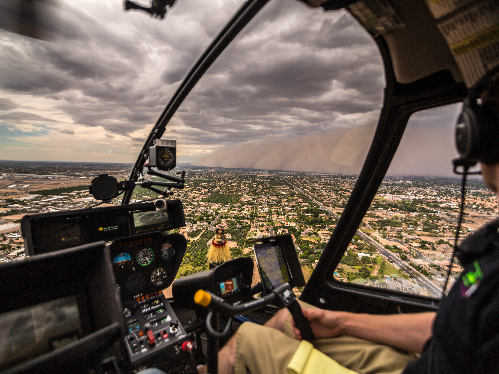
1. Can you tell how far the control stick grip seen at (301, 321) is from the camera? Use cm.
Looks like 61.8 cm.
